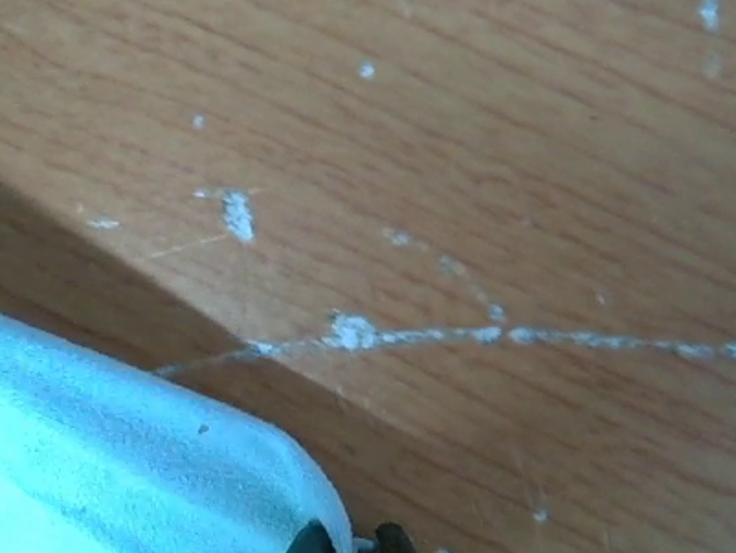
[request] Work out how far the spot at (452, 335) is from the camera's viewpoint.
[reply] I'd estimate 0.091 meters.
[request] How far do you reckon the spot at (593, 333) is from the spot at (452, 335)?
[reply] My estimate is 0.017 meters.
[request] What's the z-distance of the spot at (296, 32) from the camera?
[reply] 0.089 meters or so.
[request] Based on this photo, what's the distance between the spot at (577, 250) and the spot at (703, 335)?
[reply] My estimate is 0.018 meters.
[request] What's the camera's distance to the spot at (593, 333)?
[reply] About 0.088 meters.
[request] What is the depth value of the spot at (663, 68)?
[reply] About 0.084 meters.
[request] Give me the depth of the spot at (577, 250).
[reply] The spot at (577, 250) sits about 0.087 meters away.
